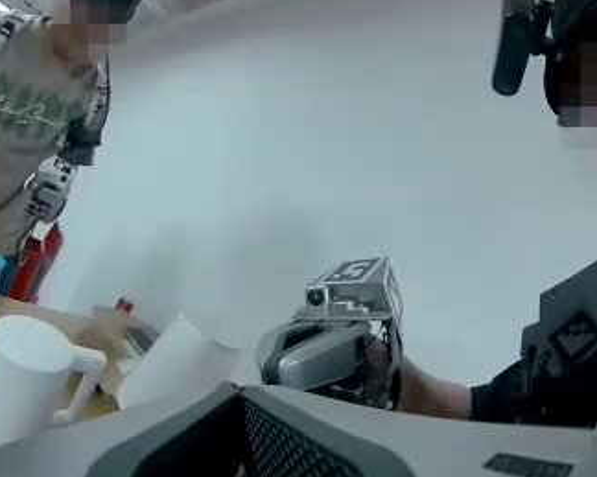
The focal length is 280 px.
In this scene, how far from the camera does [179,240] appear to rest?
1.043 metres

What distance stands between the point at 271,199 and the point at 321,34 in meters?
0.909

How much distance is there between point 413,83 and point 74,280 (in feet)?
6.046

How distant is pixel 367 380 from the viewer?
236mm

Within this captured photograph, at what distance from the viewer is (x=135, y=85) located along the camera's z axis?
1801 millimetres

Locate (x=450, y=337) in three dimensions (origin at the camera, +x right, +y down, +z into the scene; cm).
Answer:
(37.6, 23.8, 64.3)

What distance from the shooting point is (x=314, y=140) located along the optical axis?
0.994 m

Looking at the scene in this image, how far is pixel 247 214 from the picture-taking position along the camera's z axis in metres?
0.979

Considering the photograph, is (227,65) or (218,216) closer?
(218,216)

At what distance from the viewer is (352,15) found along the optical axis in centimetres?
115.3

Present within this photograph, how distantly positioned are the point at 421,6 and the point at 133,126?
1.766 m

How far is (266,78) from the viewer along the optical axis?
1222 mm

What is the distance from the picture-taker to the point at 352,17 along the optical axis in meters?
1.146

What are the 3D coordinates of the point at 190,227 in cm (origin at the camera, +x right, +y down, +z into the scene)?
(-42.6, -4.5, 104.8)

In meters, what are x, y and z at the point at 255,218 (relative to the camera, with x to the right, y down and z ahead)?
(-0.150, -0.072, 0.961)

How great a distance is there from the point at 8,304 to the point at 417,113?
144.2 cm

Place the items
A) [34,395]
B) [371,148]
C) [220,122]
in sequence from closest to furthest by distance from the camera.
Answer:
[34,395] < [371,148] < [220,122]

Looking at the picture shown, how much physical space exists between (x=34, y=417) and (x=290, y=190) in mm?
902

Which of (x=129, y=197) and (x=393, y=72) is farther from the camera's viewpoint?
(x=129, y=197)

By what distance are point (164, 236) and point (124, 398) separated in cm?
85.6

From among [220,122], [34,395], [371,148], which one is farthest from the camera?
[220,122]

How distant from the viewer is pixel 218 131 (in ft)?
3.958

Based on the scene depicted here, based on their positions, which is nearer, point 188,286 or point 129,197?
point 188,286
